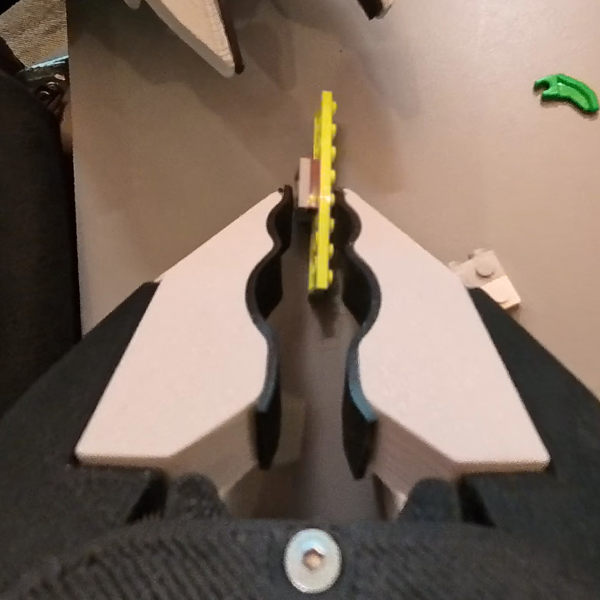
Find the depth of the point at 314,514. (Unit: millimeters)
The point at 314,514 appears at a camera distance of 144 mm.
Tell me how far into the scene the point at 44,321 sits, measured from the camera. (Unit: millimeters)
Along the camera's viewing axis, the point at 44,321 is 182 mm out.
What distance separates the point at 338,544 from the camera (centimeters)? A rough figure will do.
The z-distance from the camera to the point at 338,544 is 6 cm.
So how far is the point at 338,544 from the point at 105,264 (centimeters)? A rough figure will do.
A string stretched from the point at 338,544 to the point at 105,264 would measure 16 cm.
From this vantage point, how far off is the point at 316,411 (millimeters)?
From the lens, the point at 316,411 is about 148 mm away.
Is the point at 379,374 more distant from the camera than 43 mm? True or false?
True.
